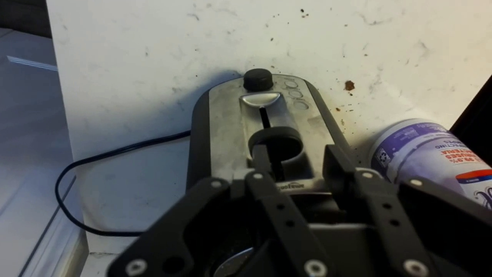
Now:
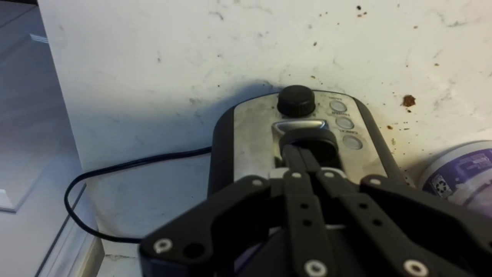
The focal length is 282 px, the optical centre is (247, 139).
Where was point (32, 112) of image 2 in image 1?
[11, 126]
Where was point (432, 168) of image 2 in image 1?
[376, 144]
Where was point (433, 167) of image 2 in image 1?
[377, 144]
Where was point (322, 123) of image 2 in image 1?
[278, 94]
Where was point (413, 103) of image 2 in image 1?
[352, 87]
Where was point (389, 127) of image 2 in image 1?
[337, 109]
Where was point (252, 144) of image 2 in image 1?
[225, 112]
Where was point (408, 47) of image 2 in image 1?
[343, 41]
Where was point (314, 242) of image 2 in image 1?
on the gripper
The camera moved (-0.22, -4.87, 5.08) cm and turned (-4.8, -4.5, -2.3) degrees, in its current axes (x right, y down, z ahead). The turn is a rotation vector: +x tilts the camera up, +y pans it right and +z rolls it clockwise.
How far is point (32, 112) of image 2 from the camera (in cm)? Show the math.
In image 1: (11, 126)
Lens distortion: small
With the camera's turn undone = (11, 126) rotated by (4.8, 4.5, 2.3) degrees = (46, 95)
Disparity in y = 95 - 112 = -17 px
Pixels from centre = 95 - 139 = -44 px
Depth = (focal length * move down - pixels from centre * move ahead) / disparity = (282 * (-4.87) - (-44) * 5.08) / (-17) = (-1373.34 - (-223.52)) / (-17) = -1149.82 / (-17) = 67.6 cm
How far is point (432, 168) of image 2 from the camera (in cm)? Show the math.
In image 1: (376, 144)
Lens distortion: small
With the camera's turn undone = (376, 144) rotated by (4.8, 4.5, 2.3) degrees = (404, 126)
Disparity in y = 126 - 168 = -42 px
Pixels from centre = 126 - 139 = -13 px
Depth = (focal length * move down - pixels from centre * move ahead) / disparity = (282 * (-4.87) - (-13) * 5.08) / (-42) = (-1373.34 - (-66.04)) / (-42) = -1307.3 / (-42) = 31.1 cm
